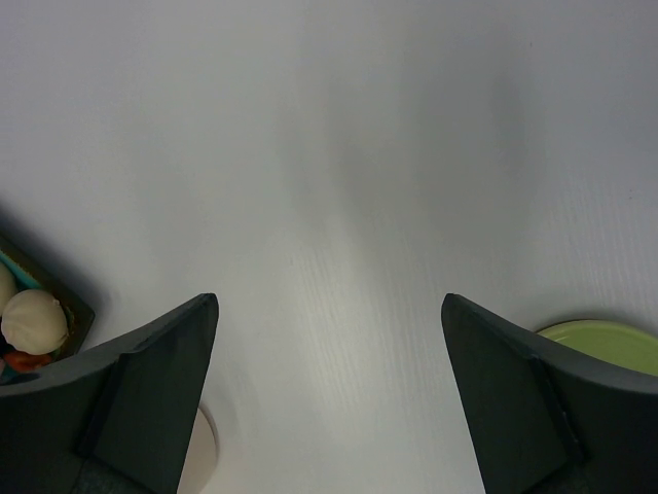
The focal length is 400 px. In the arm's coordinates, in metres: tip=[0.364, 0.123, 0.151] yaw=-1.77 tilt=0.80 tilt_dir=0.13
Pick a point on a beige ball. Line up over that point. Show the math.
Beige ball: pixel (33, 316)
Going straight down, the gripper lands at: (393, 256)
Error right in the picture ~ -0.298 m
Error up in the picture ~ -0.057 m
Picture right, in the arm's axes = (cos(yaw), sin(yaw)) = (cos(-1.77), sin(-1.77)) = (-0.198, -0.980)
Picture up, in the arm's axes = (-sin(yaw), cos(yaw)) = (0.980, -0.198)
Move = error right * picture right + error up * picture up = -0.298 * (-0.198, -0.980) + (-0.057) * (0.980, -0.198) = (0.003, 0.303) m
Goal = tip + move = (0.364, 0.123) + (0.003, 0.303) = (0.367, 0.426) m
Distance to move = sqrt(0.003**2 + 0.303**2) = 0.303 m
Lined up before moving (within 0.02 m)? 0.303 >= 0.02, so no
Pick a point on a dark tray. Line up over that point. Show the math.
Dark tray: pixel (31, 275)
Going straight down, the gripper lands at: (393, 256)
Error right in the picture ~ -0.321 m
Error up in the picture ~ -0.026 m
Picture right, in the arm's axes = (cos(yaw), sin(yaw)) = (cos(-1.77), sin(-1.77)) = (-0.198, -0.980)
Picture up, in the arm's axes = (-sin(yaw), cos(yaw)) = (0.980, -0.198)
Move = error right * picture right + error up * picture up = -0.321 * (-0.198, -0.980) + (-0.026) * (0.980, -0.198) = (0.038, 0.320) m
Goal = tip + move = (0.364, 0.123) + (0.038, 0.320) = (0.402, 0.443) m
Distance to move = sqrt(0.038**2 + 0.320**2) = 0.322 m
Lined up before moving (within 0.02 m)? 0.322 >= 0.02, so no
